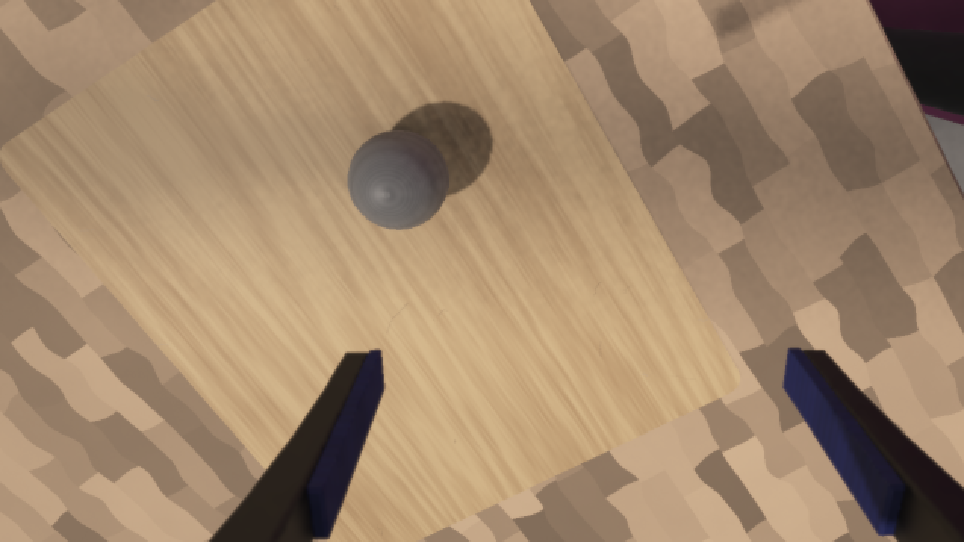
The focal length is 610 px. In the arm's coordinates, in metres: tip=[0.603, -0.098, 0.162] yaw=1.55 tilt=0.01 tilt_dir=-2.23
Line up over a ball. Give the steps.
Ball: at (398, 179)
Where the gripper would land: (558, 161)
Gap right in the picture ≈ -0.060 m
Gap up in the picture ≈ 0.003 m
Picture right, in the arm's axes = (cos(yaw), sin(yaw)) = (cos(1.55), sin(1.55)) = (0.021, 1.000)
Picture up, in the arm's axes = (-sin(yaw), cos(yaw)) = (-1.000, 0.021)
Move = gap right × picture right + gap up × picture up = -0.060 × (0.021, 1.000) + 0.003 × (-1.000, 0.021) = (-0.004, -0.060) m
Target = tip + move = (0.603, -0.098) + (-0.004, -0.060) = (0.599, -0.158) m
Distance to move = √((-0.004)² + (-0.060)²) = 0.060 m
Already lined up (within 0.02 m)? 0.060 ≥ 0.02, so no
